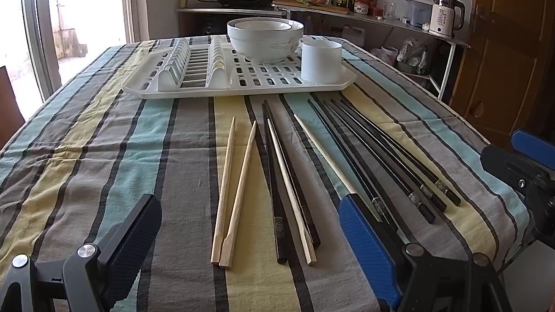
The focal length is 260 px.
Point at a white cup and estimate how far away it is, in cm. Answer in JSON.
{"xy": [321, 56], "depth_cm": 38.7}
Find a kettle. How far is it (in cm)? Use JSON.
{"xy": [443, 25], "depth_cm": 106.4}
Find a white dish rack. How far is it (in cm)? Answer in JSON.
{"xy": [199, 69], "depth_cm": 47.0}
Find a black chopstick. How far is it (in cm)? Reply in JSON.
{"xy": [300, 197], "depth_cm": 21.5}
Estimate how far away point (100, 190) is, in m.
0.21
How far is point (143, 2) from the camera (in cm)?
131.9
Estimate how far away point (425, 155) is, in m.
0.27
